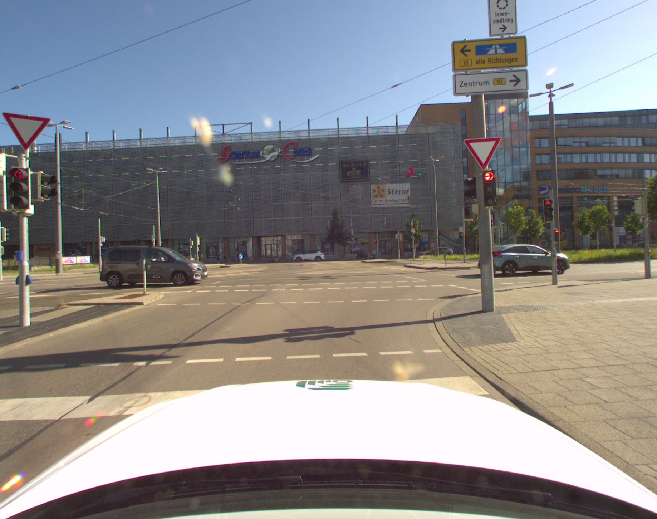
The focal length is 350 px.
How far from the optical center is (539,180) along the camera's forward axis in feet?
221

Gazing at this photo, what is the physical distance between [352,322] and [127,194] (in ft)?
276

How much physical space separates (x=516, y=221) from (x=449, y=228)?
2030cm

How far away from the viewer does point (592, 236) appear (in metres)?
68.1

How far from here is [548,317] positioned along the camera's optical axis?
276 inches

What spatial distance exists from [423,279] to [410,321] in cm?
932

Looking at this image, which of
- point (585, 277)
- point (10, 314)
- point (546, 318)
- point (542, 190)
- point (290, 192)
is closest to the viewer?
point (546, 318)

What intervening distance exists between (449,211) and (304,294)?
55722 mm

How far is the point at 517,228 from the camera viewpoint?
42670mm

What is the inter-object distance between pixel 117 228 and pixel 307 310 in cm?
6789

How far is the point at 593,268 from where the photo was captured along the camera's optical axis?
19.3 m

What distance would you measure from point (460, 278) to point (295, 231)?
4853cm

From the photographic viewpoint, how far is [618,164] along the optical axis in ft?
224

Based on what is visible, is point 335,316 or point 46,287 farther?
point 46,287

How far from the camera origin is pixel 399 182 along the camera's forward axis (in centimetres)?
6200

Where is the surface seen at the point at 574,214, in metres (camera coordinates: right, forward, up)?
(47.28, 67.72, 8.65)

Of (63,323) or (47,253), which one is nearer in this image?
(63,323)

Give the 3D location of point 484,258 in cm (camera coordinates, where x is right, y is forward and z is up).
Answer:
(764, 1725, 7)

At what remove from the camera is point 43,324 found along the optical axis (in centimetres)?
726

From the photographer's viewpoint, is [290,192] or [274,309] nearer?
[274,309]

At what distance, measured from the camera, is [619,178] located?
68.2 metres

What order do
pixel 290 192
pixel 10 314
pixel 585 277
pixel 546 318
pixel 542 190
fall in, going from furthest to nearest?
pixel 542 190, pixel 290 192, pixel 585 277, pixel 10 314, pixel 546 318

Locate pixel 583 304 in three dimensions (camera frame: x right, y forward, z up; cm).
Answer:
(584, 817, -102)
